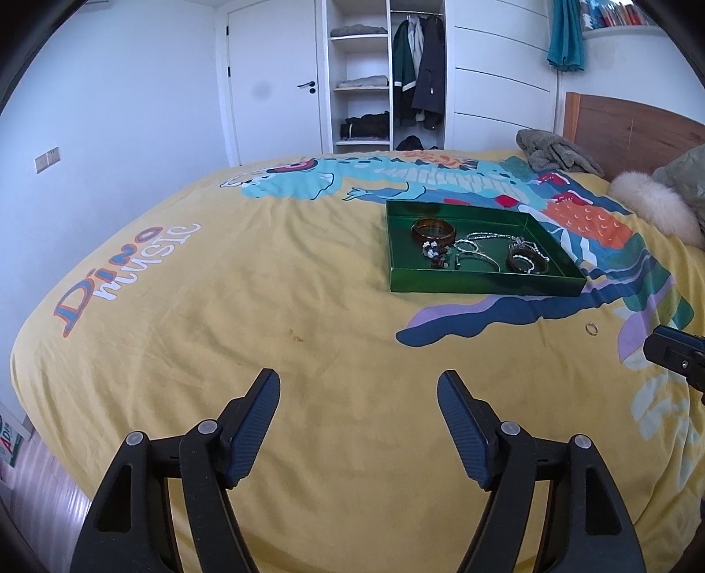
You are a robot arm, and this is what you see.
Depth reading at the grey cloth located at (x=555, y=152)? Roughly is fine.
26 inches
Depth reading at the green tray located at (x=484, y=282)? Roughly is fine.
12 inches
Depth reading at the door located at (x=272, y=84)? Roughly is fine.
65 inches
